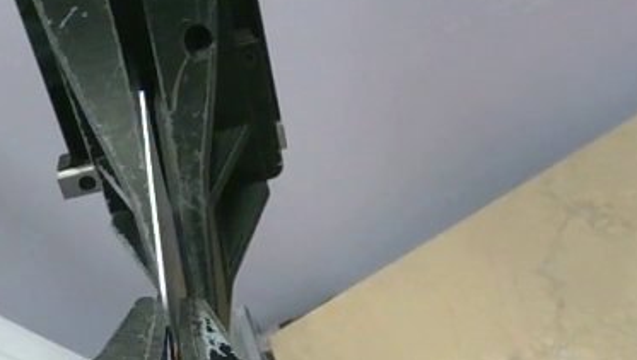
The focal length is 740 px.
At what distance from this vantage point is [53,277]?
67.8cm

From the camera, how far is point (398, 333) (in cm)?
63.7

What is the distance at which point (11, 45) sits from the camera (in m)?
0.582

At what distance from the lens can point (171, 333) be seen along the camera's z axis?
117 mm

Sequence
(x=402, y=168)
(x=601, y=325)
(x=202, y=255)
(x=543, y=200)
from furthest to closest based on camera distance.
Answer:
(x=402, y=168) → (x=543, y=200) → (x=601, y=325) → (x=202, y=255)

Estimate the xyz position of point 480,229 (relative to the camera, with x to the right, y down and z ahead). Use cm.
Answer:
(14.0, 4.4, 69.4)

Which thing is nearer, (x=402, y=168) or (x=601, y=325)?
(x=601, y=325)

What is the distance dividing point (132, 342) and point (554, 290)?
0.533m

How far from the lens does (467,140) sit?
73.5 cm

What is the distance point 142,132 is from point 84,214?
498 mm

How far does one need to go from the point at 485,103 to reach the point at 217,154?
53.9 centimetres

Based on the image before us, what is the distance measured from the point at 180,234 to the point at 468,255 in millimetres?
520

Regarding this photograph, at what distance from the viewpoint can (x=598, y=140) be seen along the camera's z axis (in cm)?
71.9

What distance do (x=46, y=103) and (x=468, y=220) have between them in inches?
15.61

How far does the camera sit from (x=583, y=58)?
73.3 cm

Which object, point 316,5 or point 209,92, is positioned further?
point 316,5

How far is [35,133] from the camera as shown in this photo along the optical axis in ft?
2.027

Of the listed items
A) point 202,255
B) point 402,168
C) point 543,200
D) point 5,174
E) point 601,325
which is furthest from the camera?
point 402,168

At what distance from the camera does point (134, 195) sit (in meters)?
0.187

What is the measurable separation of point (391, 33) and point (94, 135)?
508 mm

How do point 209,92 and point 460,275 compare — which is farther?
point 460,275

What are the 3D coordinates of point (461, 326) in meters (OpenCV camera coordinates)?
(0.109, 0.116, 0.612)

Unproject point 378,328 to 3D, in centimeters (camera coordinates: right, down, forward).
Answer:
(4.8, 12.8, 65.4)
